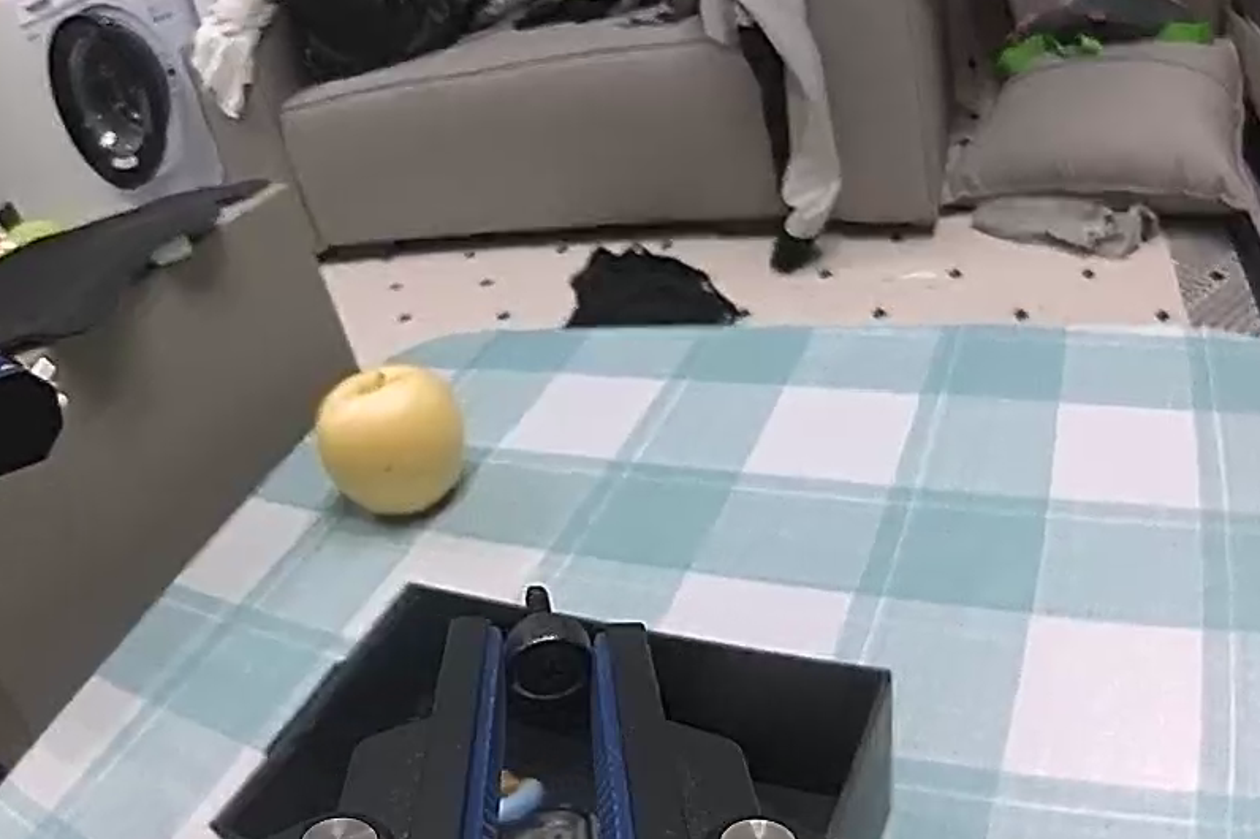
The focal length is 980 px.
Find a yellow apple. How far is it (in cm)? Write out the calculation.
Location: (393, 440)
Opposite edges: (373, 369), (409, 514)
Apparent span = √((409 - 373)² + (514 - 369)²) = 149 px
Actual span ≈ 7.6 cm
Distance = focal length · actual span / apparent span = 980 · 7.6 / 149 = 50.0 cm
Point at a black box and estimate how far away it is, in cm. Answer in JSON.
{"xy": [806, 721], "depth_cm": 28.2}
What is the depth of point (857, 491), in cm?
43.6
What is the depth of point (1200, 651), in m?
0.299
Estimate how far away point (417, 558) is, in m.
0.477
